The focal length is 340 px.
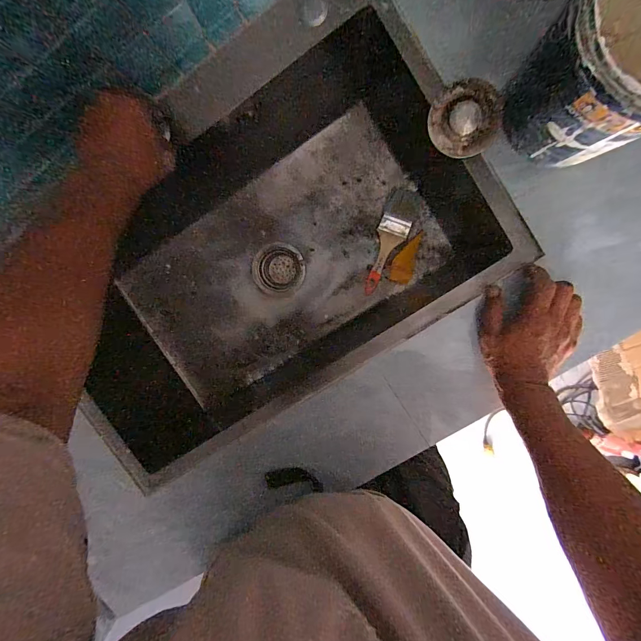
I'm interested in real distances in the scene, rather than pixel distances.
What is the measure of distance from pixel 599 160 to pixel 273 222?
0.50m

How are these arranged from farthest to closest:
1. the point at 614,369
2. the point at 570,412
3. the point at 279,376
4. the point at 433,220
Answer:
the point at 570,412, the point at 614,369, the point at 279,376, the point at 433,220

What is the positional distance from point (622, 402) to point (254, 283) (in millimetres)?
1086

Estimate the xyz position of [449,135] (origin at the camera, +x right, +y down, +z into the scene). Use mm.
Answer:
(159, -227, 410)

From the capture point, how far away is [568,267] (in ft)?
1.43

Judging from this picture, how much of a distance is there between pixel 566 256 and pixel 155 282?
642mm

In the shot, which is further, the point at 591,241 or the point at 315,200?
the point at 315,200

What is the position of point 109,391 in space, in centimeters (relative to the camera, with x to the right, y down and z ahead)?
(-33.5, 11.3, 54.2)

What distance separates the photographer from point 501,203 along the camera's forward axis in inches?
16.79

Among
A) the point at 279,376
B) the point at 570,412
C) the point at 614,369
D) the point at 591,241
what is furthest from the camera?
the point at 570,412

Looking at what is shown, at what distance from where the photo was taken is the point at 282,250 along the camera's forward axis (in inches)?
26.50

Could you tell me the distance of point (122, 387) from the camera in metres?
0.56

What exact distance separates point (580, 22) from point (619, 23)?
0.14 metres

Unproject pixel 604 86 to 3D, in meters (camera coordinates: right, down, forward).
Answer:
(0.216, -0.178, 0.251)

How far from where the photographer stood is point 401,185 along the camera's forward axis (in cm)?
61.3

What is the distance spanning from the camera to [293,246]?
0.67 metres

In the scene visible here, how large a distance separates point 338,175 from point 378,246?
156 mm

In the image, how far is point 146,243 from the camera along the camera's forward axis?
588mm

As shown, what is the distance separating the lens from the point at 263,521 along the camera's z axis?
1.426 feet

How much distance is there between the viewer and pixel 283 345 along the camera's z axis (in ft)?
2.27

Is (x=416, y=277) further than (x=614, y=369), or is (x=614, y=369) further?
(x=614, y=369)

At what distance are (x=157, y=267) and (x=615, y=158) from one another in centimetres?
67.1

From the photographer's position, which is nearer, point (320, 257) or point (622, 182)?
point (622, 182)
